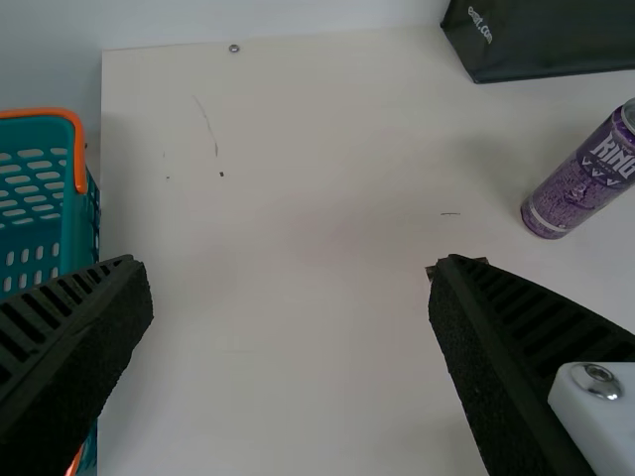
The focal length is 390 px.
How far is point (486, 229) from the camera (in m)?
0.421
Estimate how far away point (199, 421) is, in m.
0.314
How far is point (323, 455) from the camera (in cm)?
31.0
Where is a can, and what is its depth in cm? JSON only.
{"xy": [586, 183], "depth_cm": 34.4}
